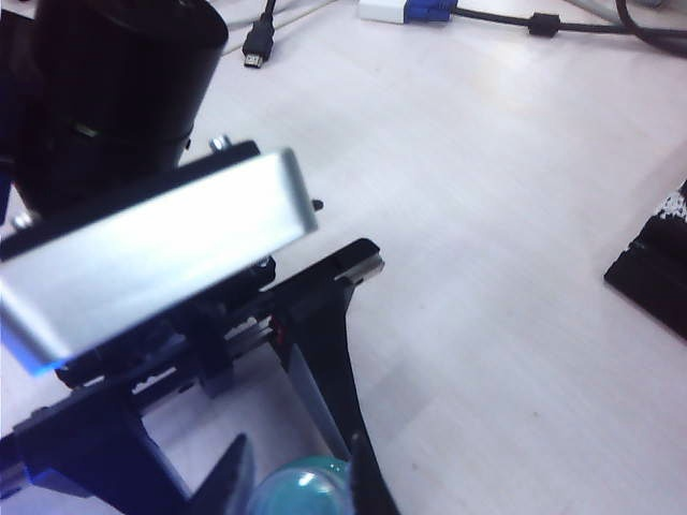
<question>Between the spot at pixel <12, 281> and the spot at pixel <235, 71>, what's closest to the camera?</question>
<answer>the spot at pixel <12, 281></answer>
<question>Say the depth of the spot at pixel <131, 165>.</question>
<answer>15.9 cm</answer>
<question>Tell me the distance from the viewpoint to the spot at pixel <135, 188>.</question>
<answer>9.6 cm</answer>
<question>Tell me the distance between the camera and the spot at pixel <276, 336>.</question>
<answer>19.8 cm</answer>
